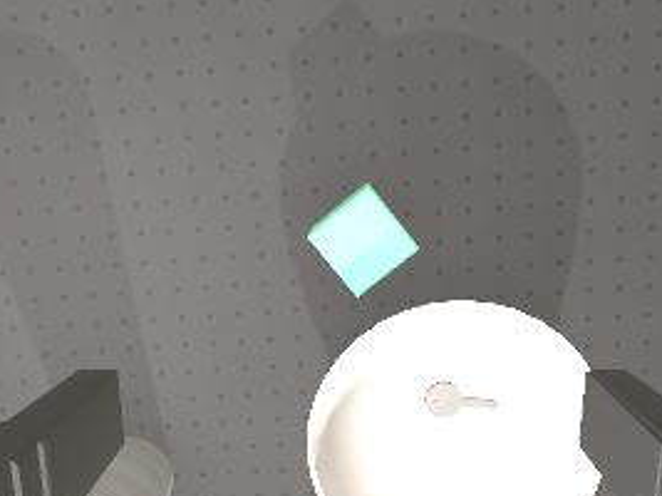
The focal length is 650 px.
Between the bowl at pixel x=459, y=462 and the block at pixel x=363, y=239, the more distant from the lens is the bowl.
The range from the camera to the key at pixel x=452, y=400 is 16.4 in.
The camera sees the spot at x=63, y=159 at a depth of 16.0 in.
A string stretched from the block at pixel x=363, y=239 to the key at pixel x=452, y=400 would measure 5.2 in.
